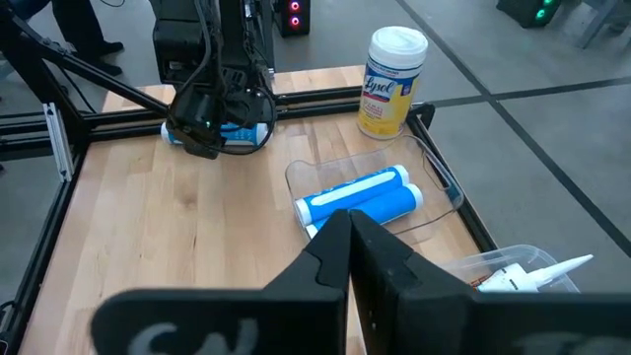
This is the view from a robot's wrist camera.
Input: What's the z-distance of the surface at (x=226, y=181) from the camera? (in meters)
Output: 0.636 m
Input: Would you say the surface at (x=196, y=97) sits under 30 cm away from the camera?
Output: no
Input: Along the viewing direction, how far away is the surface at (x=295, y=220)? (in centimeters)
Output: 58.5 cm
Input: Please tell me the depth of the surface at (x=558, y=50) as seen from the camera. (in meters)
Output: 2.655 m
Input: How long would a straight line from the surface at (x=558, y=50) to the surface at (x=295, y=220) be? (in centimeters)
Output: 314.7 cm
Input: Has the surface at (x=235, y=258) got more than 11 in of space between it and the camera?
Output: yes
